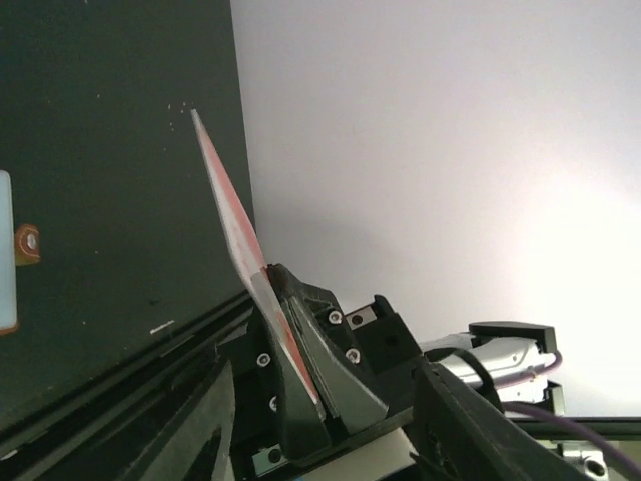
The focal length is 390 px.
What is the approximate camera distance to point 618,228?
0.680m

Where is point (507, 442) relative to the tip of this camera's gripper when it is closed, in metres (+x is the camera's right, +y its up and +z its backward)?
(0.026, 0.004, 0.039)

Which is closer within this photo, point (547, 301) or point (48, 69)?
point (48, 69)

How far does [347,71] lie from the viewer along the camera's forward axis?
2.427ft

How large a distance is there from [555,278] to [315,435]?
0.703m

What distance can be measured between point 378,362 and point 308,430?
0.193 ft

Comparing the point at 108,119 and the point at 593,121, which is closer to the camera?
the point at 108,119

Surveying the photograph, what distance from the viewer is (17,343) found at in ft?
0.849

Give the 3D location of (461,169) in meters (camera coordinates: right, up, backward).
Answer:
(0.258, 0.136, -0.721)

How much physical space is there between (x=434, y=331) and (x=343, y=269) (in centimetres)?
21.3

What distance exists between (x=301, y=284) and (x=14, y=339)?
226 millimetres

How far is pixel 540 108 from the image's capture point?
2.251 feet

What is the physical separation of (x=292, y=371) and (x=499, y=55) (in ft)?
2.452

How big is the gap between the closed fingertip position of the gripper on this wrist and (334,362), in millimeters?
44

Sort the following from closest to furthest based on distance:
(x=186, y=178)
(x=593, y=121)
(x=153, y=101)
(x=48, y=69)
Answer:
(x=48, y=69)
(x=153, y=101)
(x=186, y=178)
(x=593, y=121)

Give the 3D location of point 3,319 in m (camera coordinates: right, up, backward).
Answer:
(-0.190, -0.045, -0.232)

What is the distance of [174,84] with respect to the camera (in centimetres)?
48.2

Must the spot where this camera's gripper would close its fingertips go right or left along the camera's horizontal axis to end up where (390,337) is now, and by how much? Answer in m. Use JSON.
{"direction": "right", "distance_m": 0.035}

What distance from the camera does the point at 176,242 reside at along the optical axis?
18.19 inches

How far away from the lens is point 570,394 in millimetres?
725

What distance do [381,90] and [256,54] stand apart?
10.00 inches

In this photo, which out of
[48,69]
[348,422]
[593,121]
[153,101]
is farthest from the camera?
[593,121]

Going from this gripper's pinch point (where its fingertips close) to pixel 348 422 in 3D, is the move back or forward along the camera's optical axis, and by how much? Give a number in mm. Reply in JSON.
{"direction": "forward", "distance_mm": 57}

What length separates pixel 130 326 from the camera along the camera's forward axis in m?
0.371

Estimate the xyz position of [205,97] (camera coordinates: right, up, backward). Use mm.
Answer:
(-167, 212, -567)

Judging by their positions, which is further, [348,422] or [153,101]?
[153,101]

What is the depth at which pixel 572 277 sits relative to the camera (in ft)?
2.303
